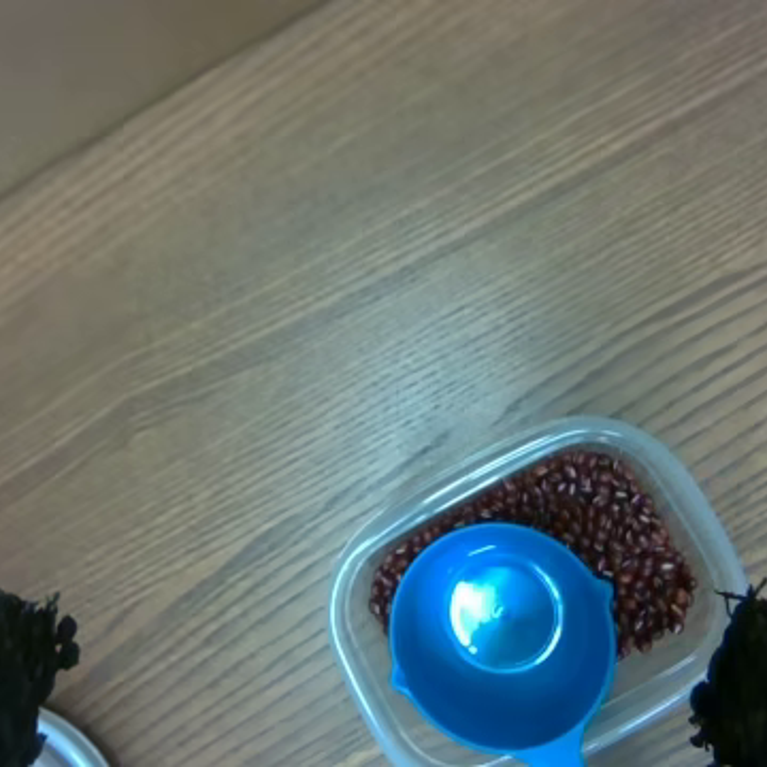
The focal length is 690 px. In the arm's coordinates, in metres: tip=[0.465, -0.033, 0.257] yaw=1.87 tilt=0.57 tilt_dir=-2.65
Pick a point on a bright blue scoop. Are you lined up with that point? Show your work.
Bright blue scoop: at (503, 621)
Spot straight below the gripper: (450, 525)
Gap right in the image ≈ 0.022 m
Gap up in the image ≈ -0.043 m
Image right, in the arm's axes = (cos(yaw), sin(yaw)) = (cos(1.87), sin(1.87)) = (-0.295, 0.956)
Image up, in the arm's axes = (-sin(yaw), cos(yaw)) = (-0.956, -0.295)
Move = gap right · image right + gap up · image up = 0.022 · (-0.295, 0.956) + (-0.043) · (-0.956, -0.295) = (0.035, 0.034) m
Goal = tip + move = (0.465, -0.033) + (0.035, 0.034) = (0.500, 0.001) m
Distance to move = √(0.035² + 0.034²) = 0.049 m
Lined up (within 0.02 m)? 0.049 ≥ 0.02, so no
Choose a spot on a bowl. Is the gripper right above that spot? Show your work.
Bowl: at (659, 674)
Spot straight below the gripper: (450, 525)
Gap right in the image ≈ 0.082 m
Gap up in the image ≈ -0.056 m
Image right, in the arm's axes = (cos(yaw), sin(yaw)) = (cos(1.87), sin(1.87)) = (-0.295, 0.956)
Image up, in the arm's axes = (-sin(yaw), cos(yaw)) = (-0.956, -0.295)
Move = gap right · image right + gap up · image up = 0.082 · (-0.295, 0.956) + (-0.056) · (-0.956, -0.295) = (0.029, 0.095) m
Goal = tip + move = (0.465, -0.033) + (0.029, 0.095) = (0.494, 0.062) m
Distance to move = √(0.029² + 0.095²) = 0.099 m
Lined up (within 0.02 m)? 0.099 ≥ 0.02, so no
